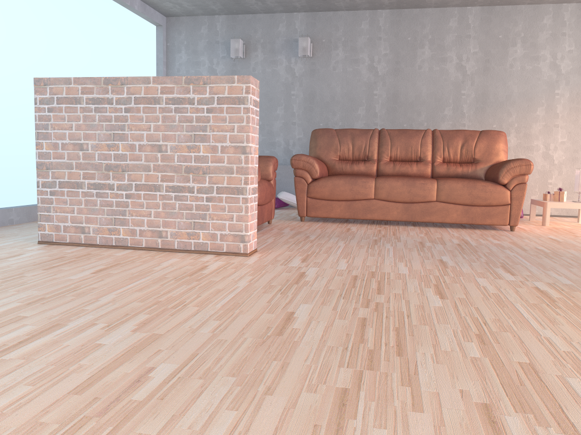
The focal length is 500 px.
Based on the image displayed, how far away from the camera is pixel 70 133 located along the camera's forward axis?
3146 mm

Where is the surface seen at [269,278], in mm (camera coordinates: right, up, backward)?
(-100, -298, -2433)

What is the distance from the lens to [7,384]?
1235 mm

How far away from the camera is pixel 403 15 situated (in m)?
6.14

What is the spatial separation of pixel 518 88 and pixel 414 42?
4.44 feet

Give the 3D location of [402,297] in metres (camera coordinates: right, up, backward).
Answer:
(0.48, -0.34, -2.15)

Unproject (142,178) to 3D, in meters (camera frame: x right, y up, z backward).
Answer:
(-0.91, 0.24, -3.08)

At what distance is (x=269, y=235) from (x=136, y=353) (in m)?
2.45

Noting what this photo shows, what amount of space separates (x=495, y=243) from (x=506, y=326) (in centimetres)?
211

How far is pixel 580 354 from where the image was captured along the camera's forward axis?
1.53 meters

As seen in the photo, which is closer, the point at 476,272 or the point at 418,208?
the point at 476,272

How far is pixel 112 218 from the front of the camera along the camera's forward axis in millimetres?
3147

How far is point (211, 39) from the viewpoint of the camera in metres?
6.64

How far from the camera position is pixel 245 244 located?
9.83 feet

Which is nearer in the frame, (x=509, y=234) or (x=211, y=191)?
(x=211, y=191)

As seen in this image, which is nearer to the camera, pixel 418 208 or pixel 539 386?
pixel 539 386

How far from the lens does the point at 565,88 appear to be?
231 inches

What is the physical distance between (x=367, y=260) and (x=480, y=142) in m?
2.84

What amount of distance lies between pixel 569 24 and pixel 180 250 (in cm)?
534

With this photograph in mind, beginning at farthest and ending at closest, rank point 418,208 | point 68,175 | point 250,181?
point 418,208 > point 68,175 > point 250,181

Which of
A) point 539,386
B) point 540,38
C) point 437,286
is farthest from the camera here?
point 540,38

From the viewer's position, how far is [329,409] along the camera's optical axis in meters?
1.15

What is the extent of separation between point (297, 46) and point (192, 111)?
385cm
